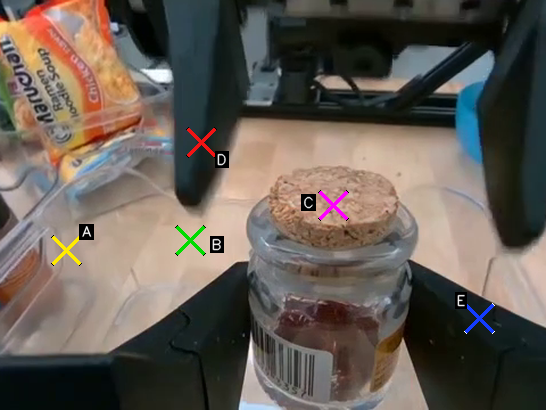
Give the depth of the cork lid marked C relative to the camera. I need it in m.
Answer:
Roughly 0.076 m from the viewpoint.
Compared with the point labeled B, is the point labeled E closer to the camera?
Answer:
Yep.
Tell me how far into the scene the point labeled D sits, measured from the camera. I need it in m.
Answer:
I'd estimate 0.083 m.
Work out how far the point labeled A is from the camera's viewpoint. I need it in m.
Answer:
Looks like 0.233 m.
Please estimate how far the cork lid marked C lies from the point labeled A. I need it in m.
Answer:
It comes to 0.213 m.
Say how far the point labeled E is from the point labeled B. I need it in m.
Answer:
Somewhere around 0.294 m.
